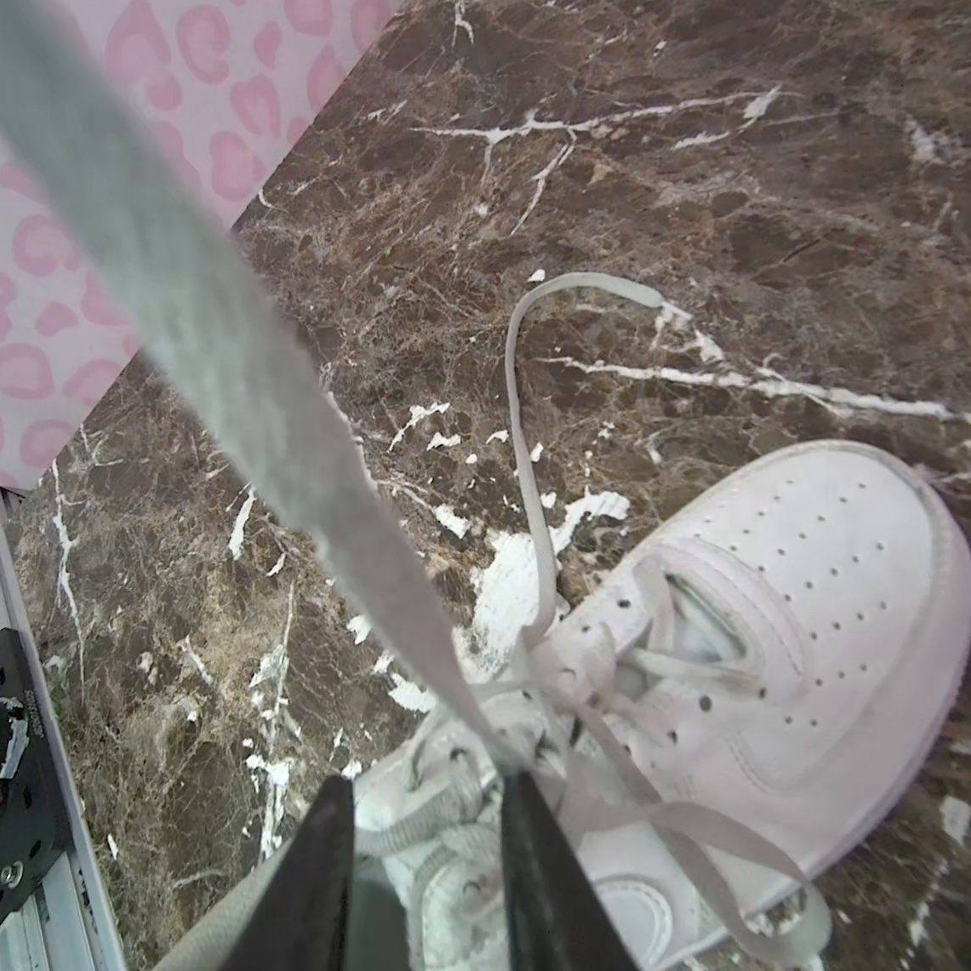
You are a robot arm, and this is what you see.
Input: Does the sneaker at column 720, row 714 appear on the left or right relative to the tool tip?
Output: right
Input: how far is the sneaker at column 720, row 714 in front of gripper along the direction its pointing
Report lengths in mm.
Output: 50 mm or so.
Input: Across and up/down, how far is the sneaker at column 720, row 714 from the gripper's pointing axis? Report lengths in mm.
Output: It's 82 mm right and 36 mm down in the gripper's frame.
